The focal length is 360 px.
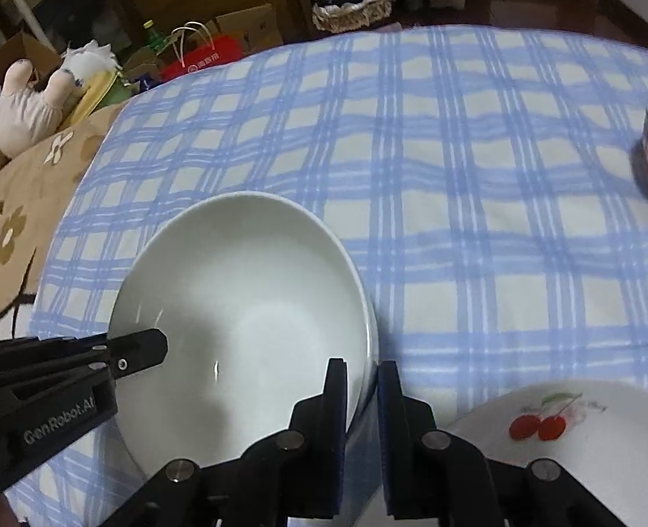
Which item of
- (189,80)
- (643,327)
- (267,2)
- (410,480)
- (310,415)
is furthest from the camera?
(267,2)

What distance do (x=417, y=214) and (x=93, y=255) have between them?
0.290 m

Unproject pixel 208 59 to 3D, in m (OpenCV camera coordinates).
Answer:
(-0.327, -0.555, 0.829)

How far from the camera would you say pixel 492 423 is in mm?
126

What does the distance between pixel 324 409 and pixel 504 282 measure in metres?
0.128

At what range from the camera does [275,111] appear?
31.0 cm

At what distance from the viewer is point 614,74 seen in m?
0.224

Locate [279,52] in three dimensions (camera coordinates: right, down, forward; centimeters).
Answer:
(-5.7, -24.5, 36.3)

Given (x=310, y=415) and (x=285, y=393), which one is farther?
(x=285, y=393)

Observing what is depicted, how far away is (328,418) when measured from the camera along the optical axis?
0.294 feet

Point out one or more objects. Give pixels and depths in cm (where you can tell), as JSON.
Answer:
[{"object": "big white bowl", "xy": [241, 324], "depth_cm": 18.8}, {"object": "cherry plate", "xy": [583, 475]}]

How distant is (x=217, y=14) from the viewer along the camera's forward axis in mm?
1100

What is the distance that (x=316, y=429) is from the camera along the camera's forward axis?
86 millimetres

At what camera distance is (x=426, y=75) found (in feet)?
0.906

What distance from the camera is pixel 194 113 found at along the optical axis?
0.354 m

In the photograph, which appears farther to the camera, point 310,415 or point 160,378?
point 160,378

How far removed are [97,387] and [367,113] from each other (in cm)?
25.8

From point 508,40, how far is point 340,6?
912 mm
